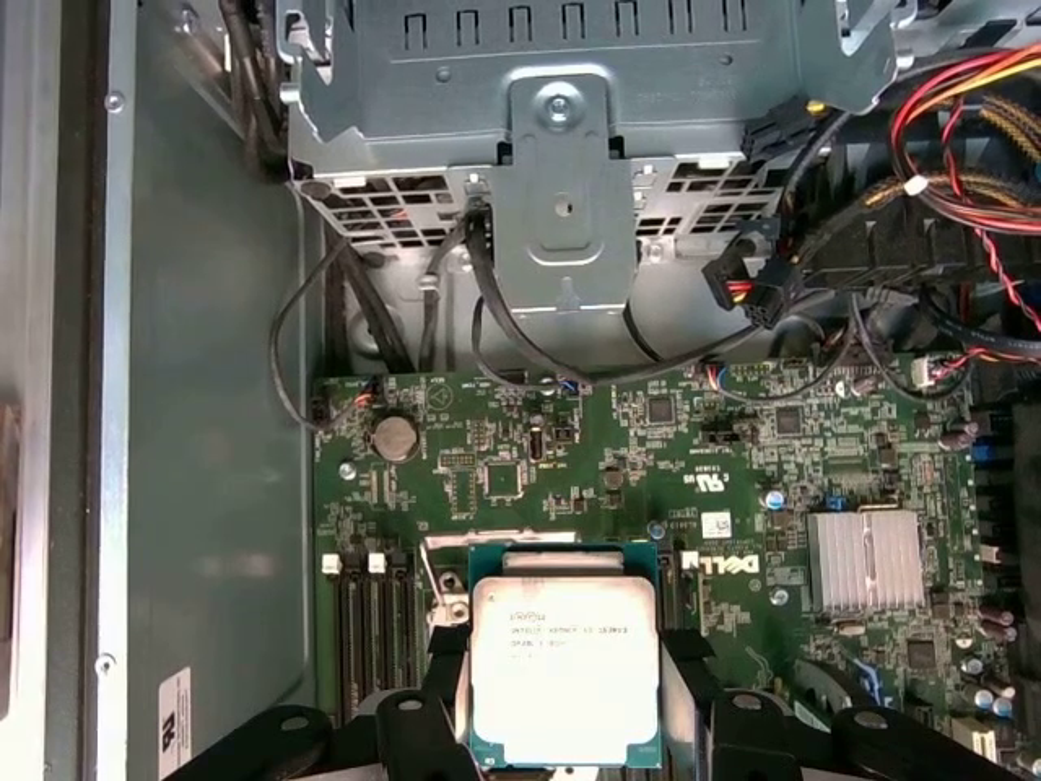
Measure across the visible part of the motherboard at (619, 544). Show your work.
Physical span ≈ 30.3 cm
Edges: (315, 525), (983, 567)
Span in the image = √((983 - 315)² + (567 - 525)²) = 669 px
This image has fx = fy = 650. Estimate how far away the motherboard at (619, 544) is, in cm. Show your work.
Distance from the camera = focal length · physical span / span in the image = 650 · 30.3 / 669 = 29.4 cm
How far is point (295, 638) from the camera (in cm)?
27.7
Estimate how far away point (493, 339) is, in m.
0.317
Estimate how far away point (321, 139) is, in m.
0.182
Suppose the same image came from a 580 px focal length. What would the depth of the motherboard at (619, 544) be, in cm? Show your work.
Distance from the camera = focal length · physical span / span in the image = 580 · 30.3 / 669 = 26.3 cm
